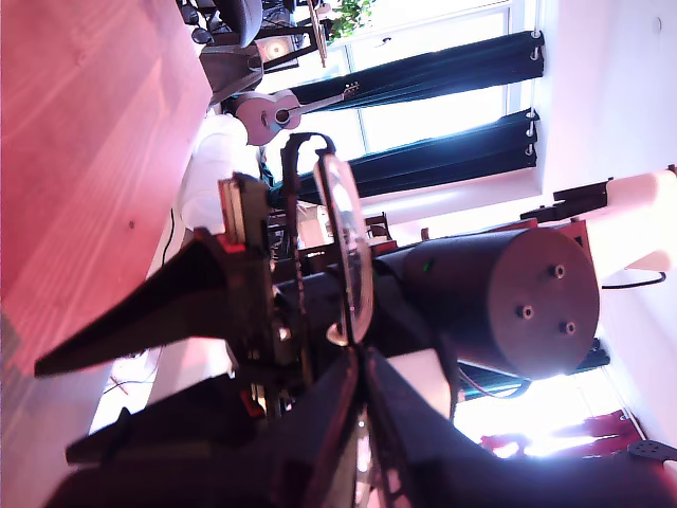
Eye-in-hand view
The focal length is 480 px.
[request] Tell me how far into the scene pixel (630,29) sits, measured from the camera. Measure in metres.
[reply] about 2.87 m
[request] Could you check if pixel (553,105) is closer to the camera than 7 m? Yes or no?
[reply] yes
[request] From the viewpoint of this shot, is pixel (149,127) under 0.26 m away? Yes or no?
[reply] no
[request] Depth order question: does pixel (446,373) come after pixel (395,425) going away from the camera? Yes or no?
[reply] yes
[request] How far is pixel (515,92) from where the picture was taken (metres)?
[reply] about 4.21 m
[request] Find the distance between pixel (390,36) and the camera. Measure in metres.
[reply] about 3.90 m
